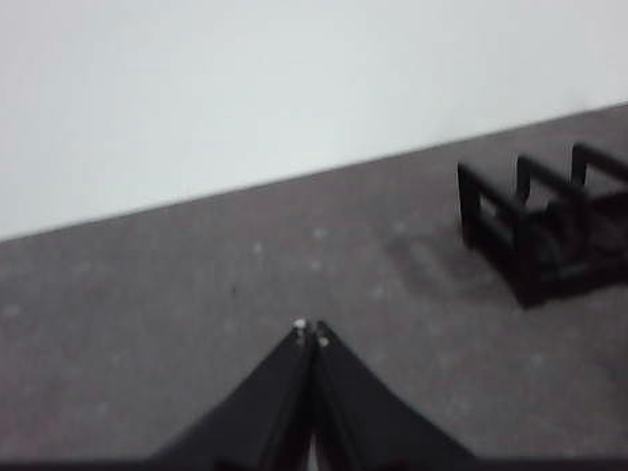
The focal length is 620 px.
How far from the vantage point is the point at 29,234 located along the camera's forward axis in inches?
31.15

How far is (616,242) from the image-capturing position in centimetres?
47.2

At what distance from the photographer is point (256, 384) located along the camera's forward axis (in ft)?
0.333

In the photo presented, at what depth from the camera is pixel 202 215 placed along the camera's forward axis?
2.450 feet

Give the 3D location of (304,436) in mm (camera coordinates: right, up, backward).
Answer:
(-2, -37, -114)

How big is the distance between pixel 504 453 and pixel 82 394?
0.295 meters

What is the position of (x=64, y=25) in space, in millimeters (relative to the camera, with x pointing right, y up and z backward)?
(-287, 243, -707)

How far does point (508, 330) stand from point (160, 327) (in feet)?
0.916

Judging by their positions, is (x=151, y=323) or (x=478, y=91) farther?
(x=478, y=91)

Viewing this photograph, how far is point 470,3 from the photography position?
78.3 cm

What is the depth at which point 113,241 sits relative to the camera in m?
0.716

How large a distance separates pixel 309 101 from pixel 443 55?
0.186 metres

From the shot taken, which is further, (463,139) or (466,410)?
(463,139)

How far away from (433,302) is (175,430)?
21.3 centimetres

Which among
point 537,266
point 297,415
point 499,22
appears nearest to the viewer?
point 297,415

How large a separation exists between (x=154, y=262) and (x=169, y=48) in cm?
26.8

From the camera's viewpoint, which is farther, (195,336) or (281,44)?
(281,44)

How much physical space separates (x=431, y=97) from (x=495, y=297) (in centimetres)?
41.6

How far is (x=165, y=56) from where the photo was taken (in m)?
0.738

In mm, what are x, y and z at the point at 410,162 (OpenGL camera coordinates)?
(124, 94, -790)

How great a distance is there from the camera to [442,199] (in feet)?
2.181

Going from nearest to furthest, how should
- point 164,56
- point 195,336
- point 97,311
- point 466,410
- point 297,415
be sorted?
point 297,415, point 466,410, point 195,336, point 97,311, point 164,56

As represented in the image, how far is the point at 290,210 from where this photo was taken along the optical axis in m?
0.711
